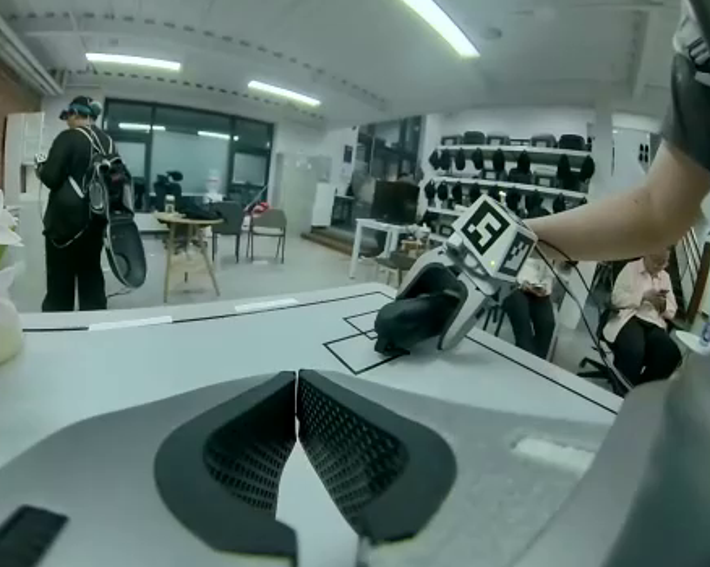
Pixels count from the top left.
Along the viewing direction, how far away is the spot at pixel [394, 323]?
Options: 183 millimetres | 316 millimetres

316 millimetres

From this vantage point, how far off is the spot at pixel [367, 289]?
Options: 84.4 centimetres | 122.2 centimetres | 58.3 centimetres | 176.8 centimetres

58.3 centimetres

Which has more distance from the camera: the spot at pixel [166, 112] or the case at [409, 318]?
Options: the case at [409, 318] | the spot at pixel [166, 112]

the spot at pixel [166, 112]

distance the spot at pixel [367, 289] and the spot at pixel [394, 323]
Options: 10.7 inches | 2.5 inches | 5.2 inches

10.7 inches

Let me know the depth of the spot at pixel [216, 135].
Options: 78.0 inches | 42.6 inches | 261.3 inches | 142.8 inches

142.8 inches

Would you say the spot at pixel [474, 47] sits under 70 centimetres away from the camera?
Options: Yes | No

No

